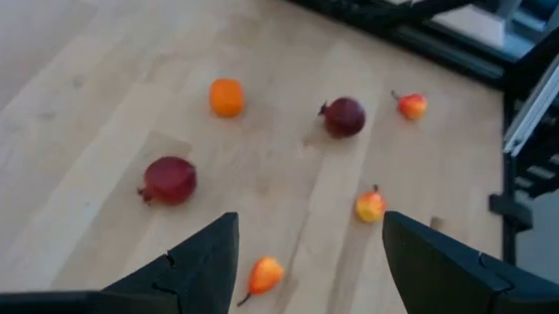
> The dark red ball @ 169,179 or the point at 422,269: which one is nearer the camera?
point at 422,269
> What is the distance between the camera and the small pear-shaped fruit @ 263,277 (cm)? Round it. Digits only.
28
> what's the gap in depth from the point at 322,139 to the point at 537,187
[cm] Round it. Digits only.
22
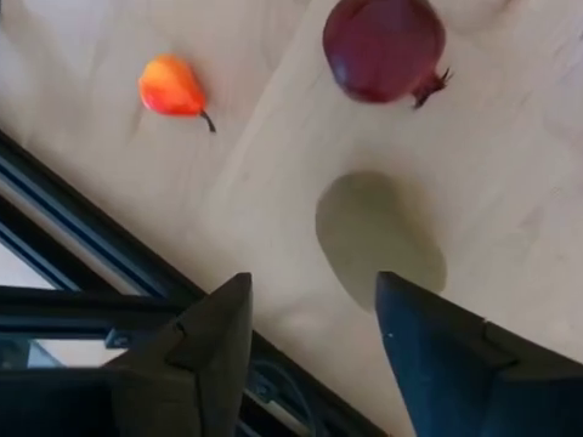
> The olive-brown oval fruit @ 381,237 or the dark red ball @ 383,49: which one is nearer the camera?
dark red ball
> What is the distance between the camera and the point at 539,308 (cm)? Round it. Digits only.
20
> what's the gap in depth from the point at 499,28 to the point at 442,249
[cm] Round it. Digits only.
4
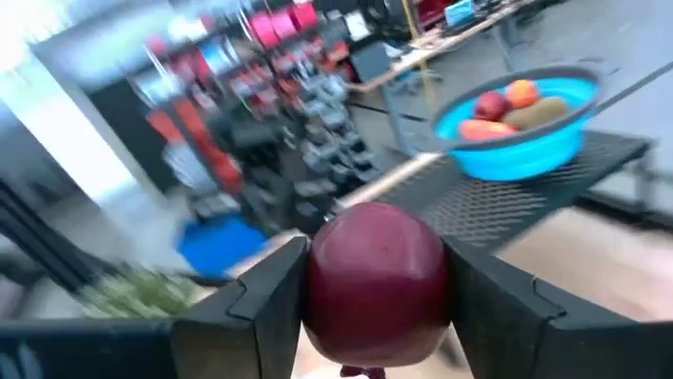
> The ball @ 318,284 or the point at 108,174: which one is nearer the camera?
ball @ 318,284
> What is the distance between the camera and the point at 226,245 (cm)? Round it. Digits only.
214
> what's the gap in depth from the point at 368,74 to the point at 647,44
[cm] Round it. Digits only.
44
